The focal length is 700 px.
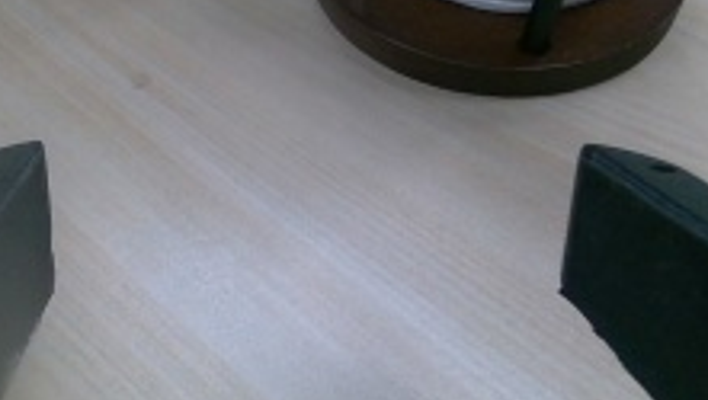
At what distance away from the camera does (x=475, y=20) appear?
18.9 cm

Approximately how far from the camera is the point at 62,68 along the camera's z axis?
0.20 meters

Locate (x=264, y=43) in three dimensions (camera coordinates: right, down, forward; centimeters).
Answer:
(-2.7, -4.6, 20.1)

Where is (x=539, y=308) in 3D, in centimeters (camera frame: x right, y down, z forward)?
(3.8, 2.2, 15.7)

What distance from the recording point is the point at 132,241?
163 mm

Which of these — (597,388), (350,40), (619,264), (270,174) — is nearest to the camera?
(619,264)

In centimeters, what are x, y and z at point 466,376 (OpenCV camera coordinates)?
(2.2, 3.5, 14.8)

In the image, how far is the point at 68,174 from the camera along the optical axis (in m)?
0.17

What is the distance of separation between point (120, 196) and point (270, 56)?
0.06m

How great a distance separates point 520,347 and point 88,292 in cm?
9.5

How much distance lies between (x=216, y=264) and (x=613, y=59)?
0.11m

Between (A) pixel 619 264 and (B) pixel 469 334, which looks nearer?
(A) pixel 619 264

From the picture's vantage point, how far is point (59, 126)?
183 mm

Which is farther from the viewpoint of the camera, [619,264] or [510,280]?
[510,280]

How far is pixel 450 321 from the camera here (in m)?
0.15

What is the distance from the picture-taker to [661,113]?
18.8 centimetres

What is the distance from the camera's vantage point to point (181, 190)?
6.75 inches

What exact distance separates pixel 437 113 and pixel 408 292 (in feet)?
0.17

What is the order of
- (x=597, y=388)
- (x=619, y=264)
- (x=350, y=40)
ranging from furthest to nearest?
(x=350, y=40) > (x=597, y=388) > (x=619, y=264)

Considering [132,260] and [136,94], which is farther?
[136,94]

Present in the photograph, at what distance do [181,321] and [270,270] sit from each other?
0.02m

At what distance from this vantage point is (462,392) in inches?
5.76
